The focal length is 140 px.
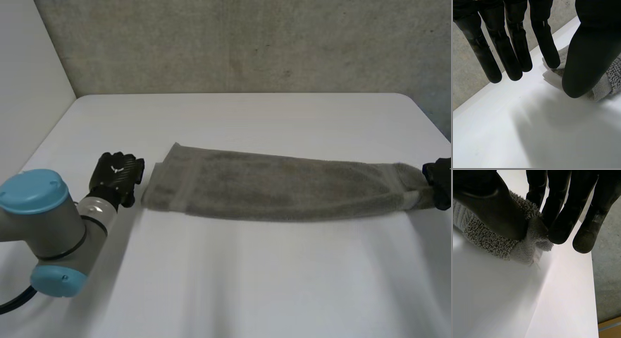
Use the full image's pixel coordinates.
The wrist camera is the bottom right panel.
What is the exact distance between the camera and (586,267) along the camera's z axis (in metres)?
0.36

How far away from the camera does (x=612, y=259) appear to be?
69.6 centimetres

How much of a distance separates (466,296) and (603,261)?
0.72 metres

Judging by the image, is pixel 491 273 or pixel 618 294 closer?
pixel 491 273

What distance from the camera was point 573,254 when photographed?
0.34 metres

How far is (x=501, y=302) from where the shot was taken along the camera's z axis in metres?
0.14

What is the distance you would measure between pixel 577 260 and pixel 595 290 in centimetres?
57.4

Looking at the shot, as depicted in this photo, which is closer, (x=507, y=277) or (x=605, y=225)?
(x=507, y=277)

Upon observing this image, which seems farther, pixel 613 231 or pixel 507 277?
pixel 613 231

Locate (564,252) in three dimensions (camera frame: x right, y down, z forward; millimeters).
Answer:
(63, -4, 311)

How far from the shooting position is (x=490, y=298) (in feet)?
0.45

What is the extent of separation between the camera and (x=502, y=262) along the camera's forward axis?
0.17 meters

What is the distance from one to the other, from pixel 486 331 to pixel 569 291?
164mm

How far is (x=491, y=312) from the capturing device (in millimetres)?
132

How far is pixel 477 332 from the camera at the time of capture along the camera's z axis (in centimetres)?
11.5

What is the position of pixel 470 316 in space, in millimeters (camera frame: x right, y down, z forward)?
(-57, 53, 117)

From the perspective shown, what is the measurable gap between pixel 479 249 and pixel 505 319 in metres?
0.08
